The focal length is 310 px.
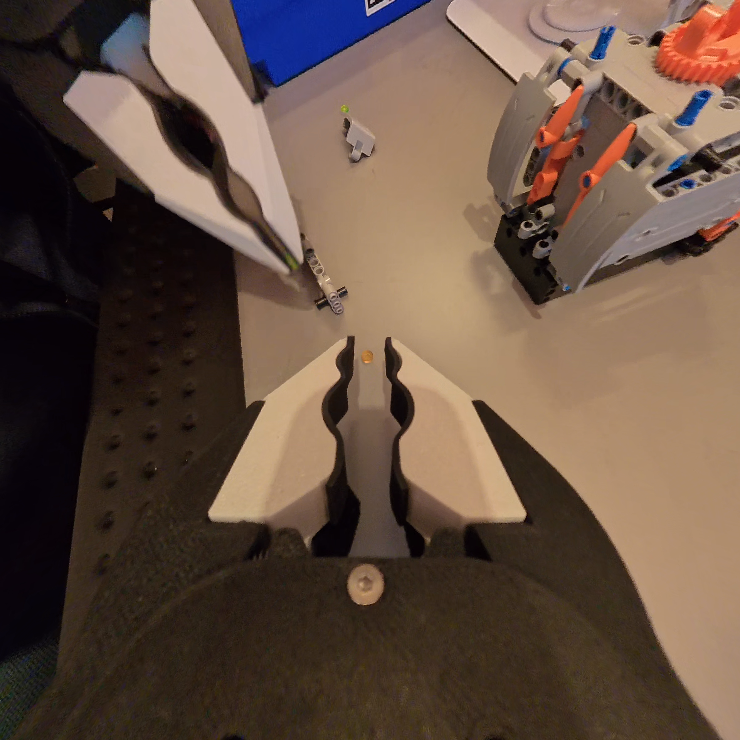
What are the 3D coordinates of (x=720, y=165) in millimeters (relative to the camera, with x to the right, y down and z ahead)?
(115, -67, 102)

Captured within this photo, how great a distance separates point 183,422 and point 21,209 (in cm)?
21.1

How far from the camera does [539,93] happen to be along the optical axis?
0.454 ft

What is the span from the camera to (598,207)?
0.126 metres

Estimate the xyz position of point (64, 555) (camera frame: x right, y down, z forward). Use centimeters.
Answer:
(-19.4, 11.8, 19.7)

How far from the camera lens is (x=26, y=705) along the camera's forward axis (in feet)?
0.770

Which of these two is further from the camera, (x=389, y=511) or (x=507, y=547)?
(x=389, y=511)

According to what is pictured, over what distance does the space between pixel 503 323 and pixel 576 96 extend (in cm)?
10.7

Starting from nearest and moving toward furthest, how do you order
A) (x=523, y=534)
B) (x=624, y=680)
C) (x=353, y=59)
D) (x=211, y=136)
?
(x=624, y=680) → (x=523, y=534) → (x=211, y=136) → (x=353, y=59)

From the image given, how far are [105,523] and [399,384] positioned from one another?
18.5cm

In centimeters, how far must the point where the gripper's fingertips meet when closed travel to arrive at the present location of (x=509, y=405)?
9.0

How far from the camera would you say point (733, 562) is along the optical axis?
0.137 meters

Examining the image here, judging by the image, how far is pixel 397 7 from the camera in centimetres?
32.4

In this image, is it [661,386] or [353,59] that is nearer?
[661,386]

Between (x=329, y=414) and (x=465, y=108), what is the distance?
0.313 metres

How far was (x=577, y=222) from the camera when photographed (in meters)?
0.136

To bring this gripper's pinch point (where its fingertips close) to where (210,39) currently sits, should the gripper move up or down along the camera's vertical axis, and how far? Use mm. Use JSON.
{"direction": "up", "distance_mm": 111}

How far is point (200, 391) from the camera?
0.623ft

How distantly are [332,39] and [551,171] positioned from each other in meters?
0.311

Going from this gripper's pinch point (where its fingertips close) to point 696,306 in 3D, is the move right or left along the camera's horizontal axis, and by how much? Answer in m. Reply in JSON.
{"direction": "right", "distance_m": 0.187}

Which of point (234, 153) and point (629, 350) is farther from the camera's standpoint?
point (629, 350)

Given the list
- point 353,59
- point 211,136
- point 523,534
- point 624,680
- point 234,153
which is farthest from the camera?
point 353,59

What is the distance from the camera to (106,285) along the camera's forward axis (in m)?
0.234

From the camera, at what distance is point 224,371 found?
0.654ft

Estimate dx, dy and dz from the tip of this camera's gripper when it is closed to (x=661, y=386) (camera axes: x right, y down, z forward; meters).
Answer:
(0.156, 0.024, 0.015)

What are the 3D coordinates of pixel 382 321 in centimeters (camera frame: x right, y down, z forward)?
(0.9, -3.3, 20.9)

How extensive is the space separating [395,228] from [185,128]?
0.138 meters
